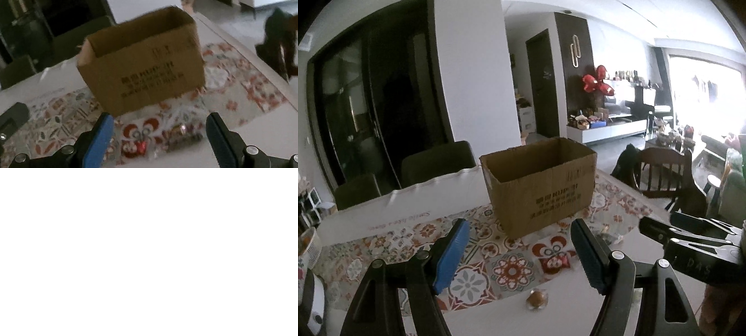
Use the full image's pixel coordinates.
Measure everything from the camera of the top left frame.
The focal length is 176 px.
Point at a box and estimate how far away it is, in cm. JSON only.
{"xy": [143, 62], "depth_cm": 30.9}
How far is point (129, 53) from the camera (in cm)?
29.3
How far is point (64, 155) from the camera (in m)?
0.070
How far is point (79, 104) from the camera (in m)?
0.448
